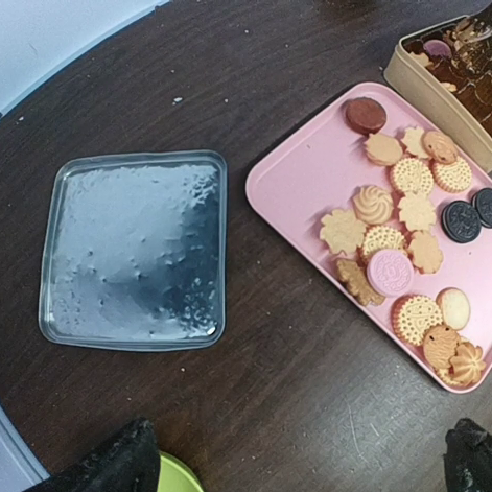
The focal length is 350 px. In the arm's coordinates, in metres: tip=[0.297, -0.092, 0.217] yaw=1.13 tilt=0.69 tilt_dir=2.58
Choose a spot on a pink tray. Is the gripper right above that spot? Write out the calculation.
Pink tray: at (311, 177)
Spot straight below the gripper: (278, 384)
Error right in the image ≈ 0.030 m
Error up in the image ≈ 0.195 m
Image right, in the arm's axes = (cos(yaw), sin(yaw)) = (cos(1.13), sin(1.13)) = (0.427, 0.904)
Image up, in the arm's axes = (-sin(yaw), cos(yaw)) = (-0.904, 0.427)
Move = error right × image right + error up × image up = 0.030 × (0.427, 0.904) + 0.195 × (-0.904, 0.427) = (-0.163, 0.110) m
Target = tip + move = (0.297, -0.092) + (-0.163, 0.110) = (0.134, 0.018) m
Distance to move = √((-0.163)² + 0.110²) = 0.197 m
Lined up (within 0.02 m)? 0.197 ≥ 0.02, so no
